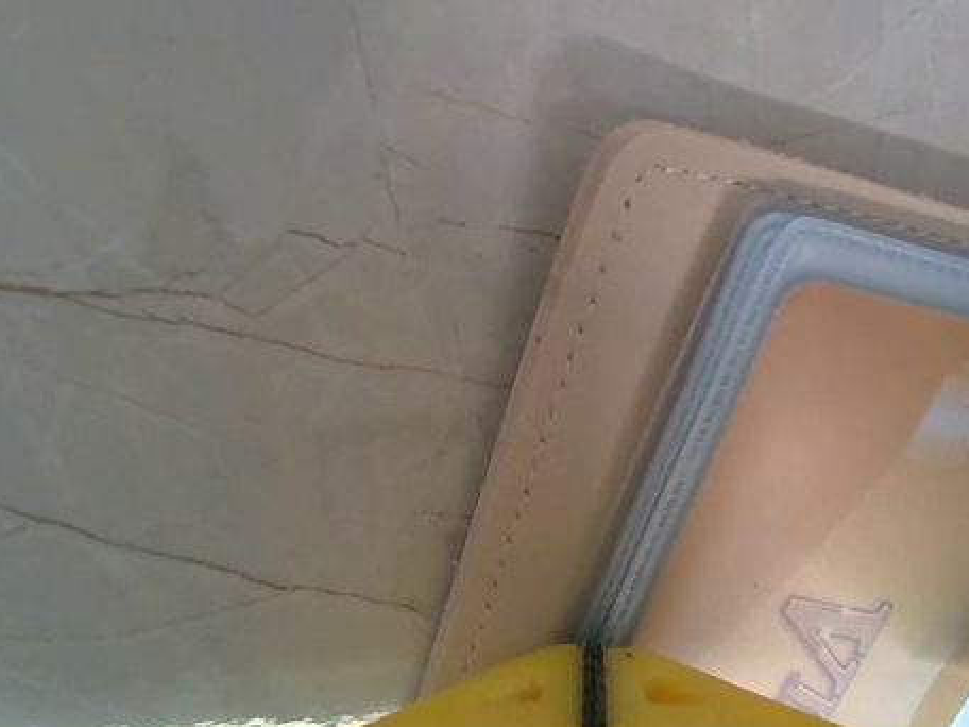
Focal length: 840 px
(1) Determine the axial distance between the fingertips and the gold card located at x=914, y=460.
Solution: 1.4 centimetres
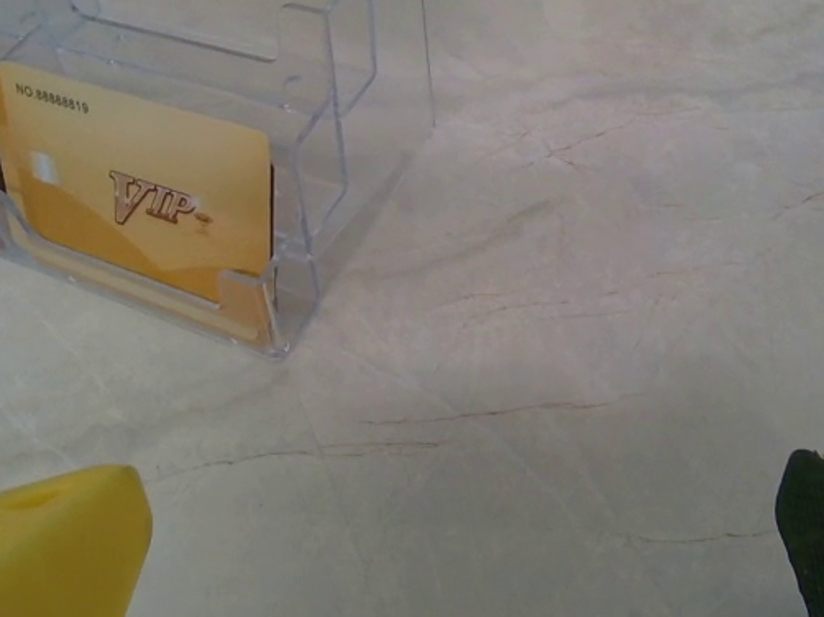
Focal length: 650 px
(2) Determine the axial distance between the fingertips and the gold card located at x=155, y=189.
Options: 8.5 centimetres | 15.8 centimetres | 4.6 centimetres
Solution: 8.5 centimetres
